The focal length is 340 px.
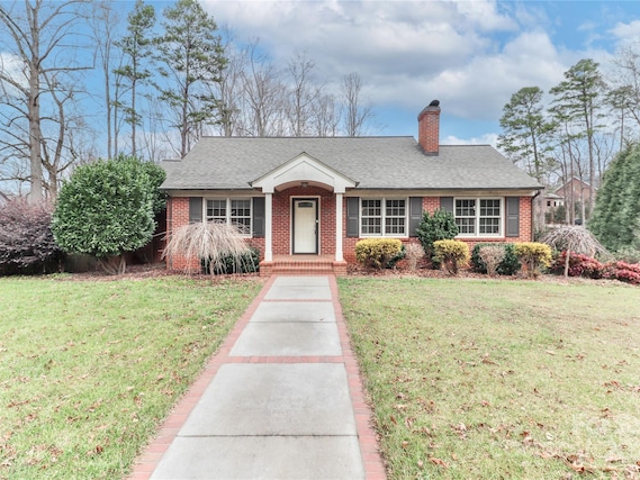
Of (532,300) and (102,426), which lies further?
(532,300)

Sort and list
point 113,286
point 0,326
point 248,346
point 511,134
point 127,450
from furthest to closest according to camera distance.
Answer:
point 511,134, point 113,286, point 0,326, point 248,346, point 127,450

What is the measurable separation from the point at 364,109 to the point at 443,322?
22400mm

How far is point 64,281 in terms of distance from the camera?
1034 centimetres

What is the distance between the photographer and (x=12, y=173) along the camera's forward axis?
19.5 meters

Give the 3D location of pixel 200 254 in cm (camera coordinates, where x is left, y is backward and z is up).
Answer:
(351, -1009, -43)

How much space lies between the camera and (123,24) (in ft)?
71.0

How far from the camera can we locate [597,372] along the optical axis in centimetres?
405

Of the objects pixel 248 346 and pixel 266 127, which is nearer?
pixel 248 346

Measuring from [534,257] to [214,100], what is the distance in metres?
21.6

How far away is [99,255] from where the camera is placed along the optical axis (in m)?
11.2

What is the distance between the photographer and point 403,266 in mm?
11834

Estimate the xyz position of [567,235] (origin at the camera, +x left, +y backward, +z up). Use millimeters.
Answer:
(-8247, -11055, 150)

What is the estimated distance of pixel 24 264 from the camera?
11.3 m

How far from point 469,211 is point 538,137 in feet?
73.1

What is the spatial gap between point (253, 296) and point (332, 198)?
19.3ft

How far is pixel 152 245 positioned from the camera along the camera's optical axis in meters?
14.0

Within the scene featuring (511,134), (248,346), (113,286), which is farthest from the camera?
(511,134)

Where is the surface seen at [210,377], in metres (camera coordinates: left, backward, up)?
(1.29, -4.05, -1.63)

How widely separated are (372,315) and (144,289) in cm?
600

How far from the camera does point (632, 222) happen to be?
14.5 meters

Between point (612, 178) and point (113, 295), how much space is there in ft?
71.3

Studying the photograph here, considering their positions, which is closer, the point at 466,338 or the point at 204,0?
the point at 466,338
